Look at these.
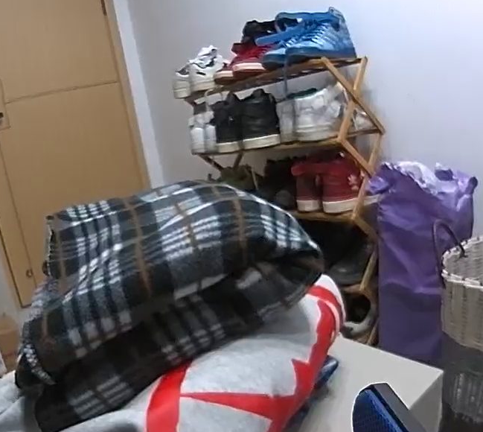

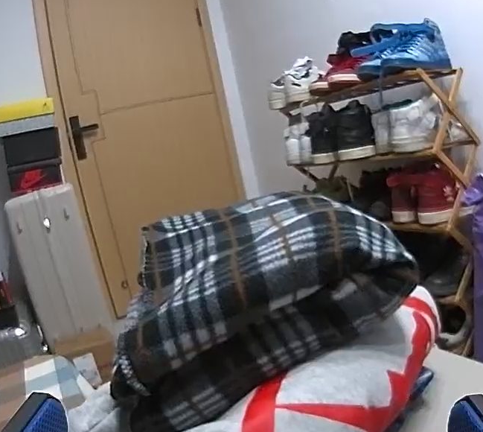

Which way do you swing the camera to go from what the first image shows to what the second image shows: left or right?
left
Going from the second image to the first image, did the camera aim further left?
no
